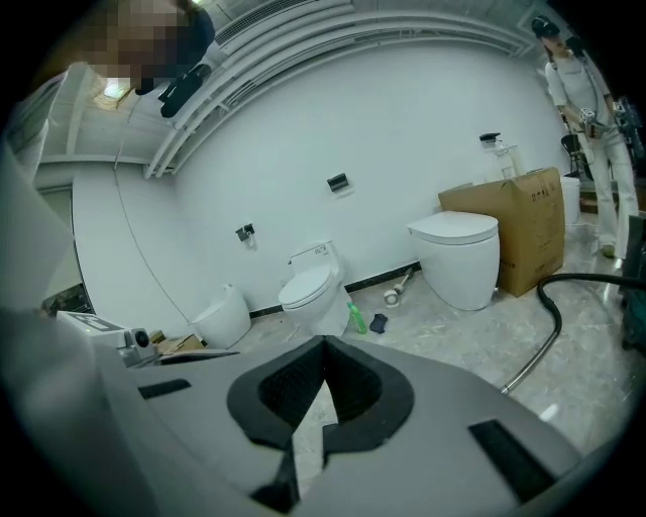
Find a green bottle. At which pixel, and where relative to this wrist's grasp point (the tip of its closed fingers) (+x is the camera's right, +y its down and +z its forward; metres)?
[357,319], offset (0.221, 0.337, 0.814)

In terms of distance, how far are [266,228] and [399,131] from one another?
1.651m

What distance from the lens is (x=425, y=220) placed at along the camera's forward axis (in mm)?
1065

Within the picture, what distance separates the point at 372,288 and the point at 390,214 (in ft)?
2.420

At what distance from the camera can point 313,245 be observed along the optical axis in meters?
1.258

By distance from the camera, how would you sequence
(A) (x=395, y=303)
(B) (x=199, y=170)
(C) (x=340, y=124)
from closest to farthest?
1. (A) (x=395, y=303)
2. (C) (x=340, y=124)
3. (B) (x=199, y=170)

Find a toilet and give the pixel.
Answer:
(312, 293)

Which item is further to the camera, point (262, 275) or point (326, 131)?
point (262, 275)

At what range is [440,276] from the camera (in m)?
0.812

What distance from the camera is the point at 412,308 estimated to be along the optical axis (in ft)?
3.142

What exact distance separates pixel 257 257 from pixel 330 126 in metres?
1.594

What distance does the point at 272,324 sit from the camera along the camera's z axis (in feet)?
5.218

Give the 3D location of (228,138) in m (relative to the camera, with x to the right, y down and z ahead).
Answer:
(-1.147, -1.436, 1.385)

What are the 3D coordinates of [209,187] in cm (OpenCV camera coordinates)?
(-147.2, -91.1, 159.4)

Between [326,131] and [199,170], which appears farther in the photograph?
[199,170]

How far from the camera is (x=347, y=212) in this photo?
1403 millimetres

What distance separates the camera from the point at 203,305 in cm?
176.6

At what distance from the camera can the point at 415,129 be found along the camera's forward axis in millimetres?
1061

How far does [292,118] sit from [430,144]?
1.386 metres
